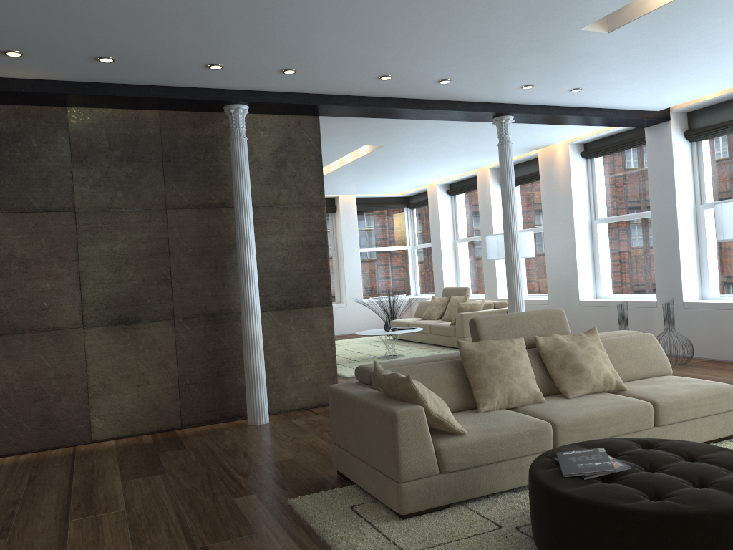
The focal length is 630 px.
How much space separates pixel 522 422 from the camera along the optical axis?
3.64 metres

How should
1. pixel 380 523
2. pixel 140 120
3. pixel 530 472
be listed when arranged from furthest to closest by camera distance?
pixel 140 120
pixel 380 523
pixel 530 472

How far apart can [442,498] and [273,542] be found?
0.90 m

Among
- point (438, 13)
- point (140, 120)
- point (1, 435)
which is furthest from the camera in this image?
point (140, 120)

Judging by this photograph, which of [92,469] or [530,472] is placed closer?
[530,472]

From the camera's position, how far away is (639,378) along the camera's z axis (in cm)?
460

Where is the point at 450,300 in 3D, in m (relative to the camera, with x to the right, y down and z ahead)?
(1.45, 0.44, 10.93)

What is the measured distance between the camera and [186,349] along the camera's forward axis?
580 centimetres

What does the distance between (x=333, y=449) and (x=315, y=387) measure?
7.26ft

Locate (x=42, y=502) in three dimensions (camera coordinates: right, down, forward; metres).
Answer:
(-2.04, 1.43, 4.00)

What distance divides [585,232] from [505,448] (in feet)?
21.9

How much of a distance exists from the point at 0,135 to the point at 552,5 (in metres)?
4.44

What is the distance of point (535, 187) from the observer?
10.7 metres

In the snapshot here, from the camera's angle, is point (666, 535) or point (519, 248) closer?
point (666, 535)

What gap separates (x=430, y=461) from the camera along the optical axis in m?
3.31

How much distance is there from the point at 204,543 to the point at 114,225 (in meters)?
3.29

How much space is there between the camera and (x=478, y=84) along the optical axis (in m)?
5.97

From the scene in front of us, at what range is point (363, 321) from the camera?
13877 millimetres

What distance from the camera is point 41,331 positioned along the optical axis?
5.33m

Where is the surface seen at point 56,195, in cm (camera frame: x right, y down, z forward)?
(-264, -67, 540)

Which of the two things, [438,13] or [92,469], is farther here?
[92,469]

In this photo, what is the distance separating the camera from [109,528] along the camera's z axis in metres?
3.48

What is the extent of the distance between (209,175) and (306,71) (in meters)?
1.39
